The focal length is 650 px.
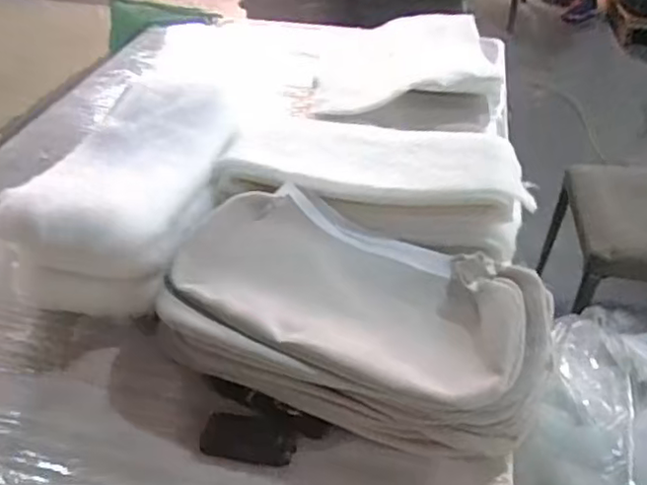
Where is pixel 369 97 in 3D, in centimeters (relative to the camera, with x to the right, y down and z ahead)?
(10.0, -31.6, 140.5)

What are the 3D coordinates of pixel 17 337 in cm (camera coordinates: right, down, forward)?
(-42.1, 13.1, 89.1)

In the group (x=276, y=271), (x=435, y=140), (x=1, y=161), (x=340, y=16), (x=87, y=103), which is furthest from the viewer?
(x=340, y=16)

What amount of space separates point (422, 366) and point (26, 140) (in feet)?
3.19

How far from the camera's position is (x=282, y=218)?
3.060ft

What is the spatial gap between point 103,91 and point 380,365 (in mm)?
1043

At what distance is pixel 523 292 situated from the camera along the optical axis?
793 millimetres

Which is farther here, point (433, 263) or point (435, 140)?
point (435, 140)

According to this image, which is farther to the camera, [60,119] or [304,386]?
[60,119]

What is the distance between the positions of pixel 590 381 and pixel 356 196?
2.128 feet

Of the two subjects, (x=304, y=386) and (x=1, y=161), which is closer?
(x=304, y=386)

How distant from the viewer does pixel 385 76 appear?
1.49 metres

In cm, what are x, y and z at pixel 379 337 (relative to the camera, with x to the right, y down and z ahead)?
(6.7, 11.5, 77.9)

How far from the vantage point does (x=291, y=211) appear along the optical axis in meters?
0.94

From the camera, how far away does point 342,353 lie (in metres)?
0.73

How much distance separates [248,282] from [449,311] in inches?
10.36

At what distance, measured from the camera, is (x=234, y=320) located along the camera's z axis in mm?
754

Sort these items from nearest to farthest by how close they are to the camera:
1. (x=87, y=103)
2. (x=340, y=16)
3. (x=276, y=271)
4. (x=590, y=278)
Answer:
(x=276, y=271) < (x=87, y=103) < (x=590, y=278) < (x=340, y=16)

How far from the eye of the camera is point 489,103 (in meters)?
1.45

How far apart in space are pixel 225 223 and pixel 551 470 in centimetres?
84.4

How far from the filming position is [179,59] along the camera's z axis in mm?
1623

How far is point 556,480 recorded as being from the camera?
49.69 inches

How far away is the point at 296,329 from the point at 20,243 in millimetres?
412
